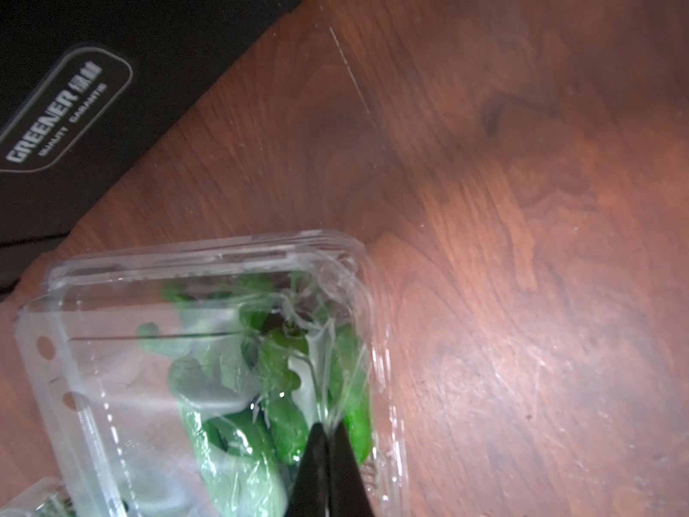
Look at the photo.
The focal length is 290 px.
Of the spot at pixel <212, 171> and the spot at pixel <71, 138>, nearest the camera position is the spot at pixel <71, 138>.
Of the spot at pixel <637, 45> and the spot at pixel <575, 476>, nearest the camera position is the spot at pixel <637, 45>.
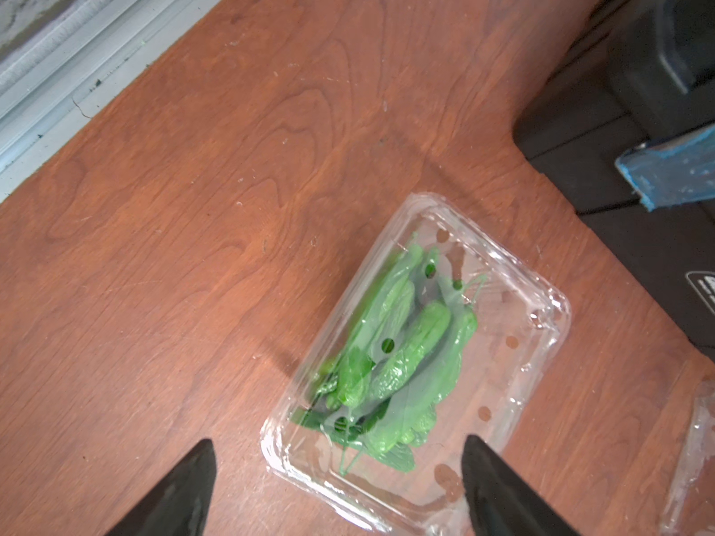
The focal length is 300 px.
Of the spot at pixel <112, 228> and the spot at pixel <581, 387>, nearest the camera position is the spot at pixel <112, 228>.
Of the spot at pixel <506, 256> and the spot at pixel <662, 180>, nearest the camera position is the spot at pixel <662, 180>.
